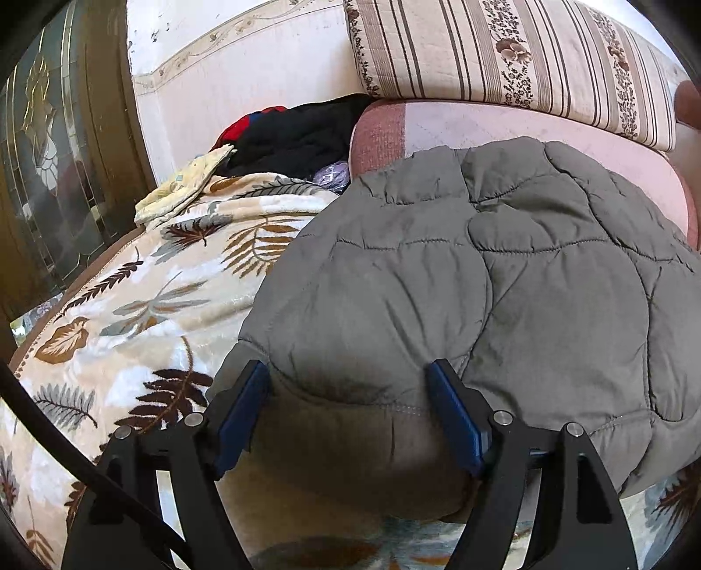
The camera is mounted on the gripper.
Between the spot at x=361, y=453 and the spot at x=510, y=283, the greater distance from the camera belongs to the spot at x=510, y=283.
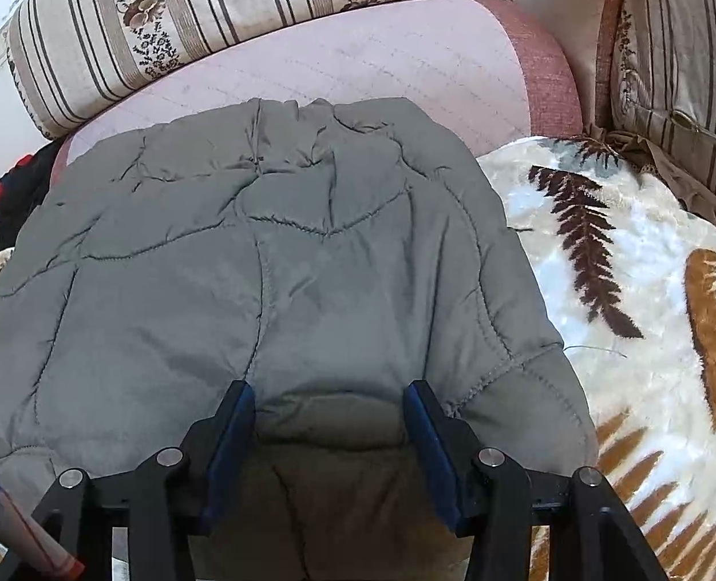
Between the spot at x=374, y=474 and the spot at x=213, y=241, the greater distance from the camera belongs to the spot at x=213, y=241.
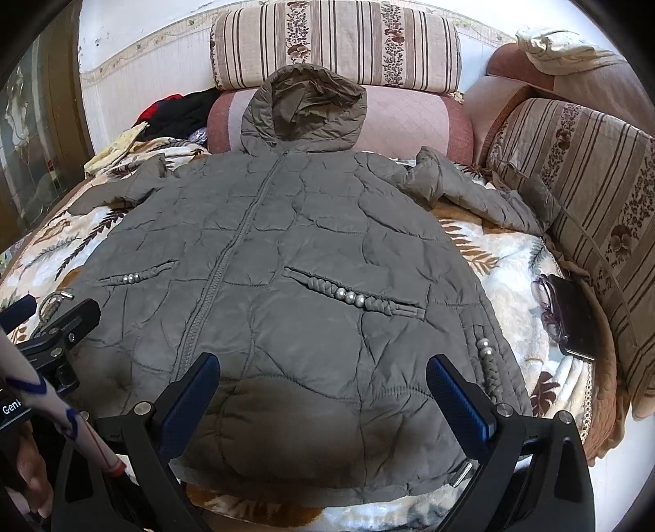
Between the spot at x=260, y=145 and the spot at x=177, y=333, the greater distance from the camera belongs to the spot at x=260, y=145.
